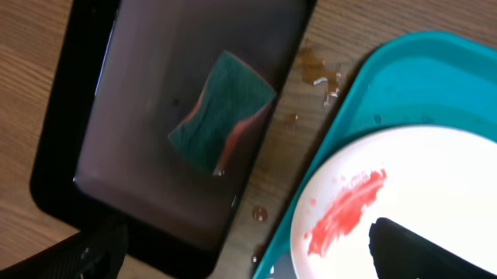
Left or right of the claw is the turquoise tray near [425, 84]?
right

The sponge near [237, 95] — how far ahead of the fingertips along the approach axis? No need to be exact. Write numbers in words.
five inches

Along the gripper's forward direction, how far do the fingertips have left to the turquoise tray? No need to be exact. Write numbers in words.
five inches

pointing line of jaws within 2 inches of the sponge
yep

